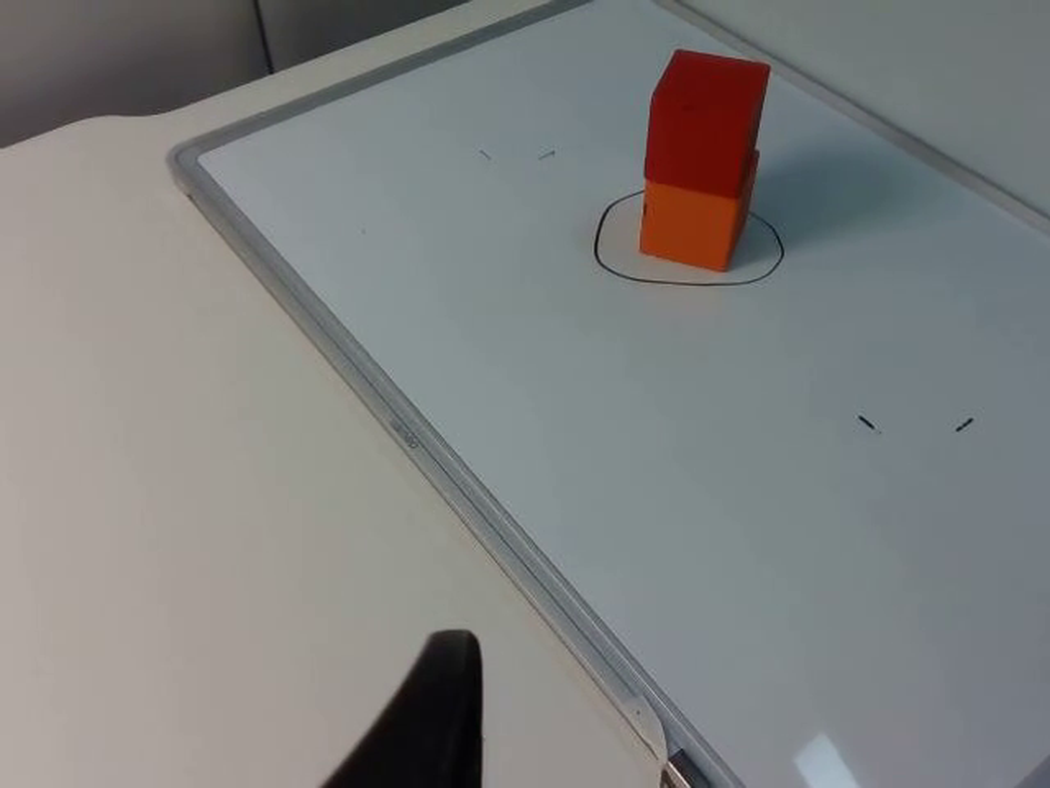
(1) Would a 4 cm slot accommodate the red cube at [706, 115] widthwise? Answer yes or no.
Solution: No.
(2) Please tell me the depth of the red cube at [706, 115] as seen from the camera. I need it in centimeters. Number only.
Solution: 49.9
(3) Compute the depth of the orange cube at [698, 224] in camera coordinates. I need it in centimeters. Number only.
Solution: 54.5
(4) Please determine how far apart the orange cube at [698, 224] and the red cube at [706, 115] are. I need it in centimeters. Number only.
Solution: 6.4
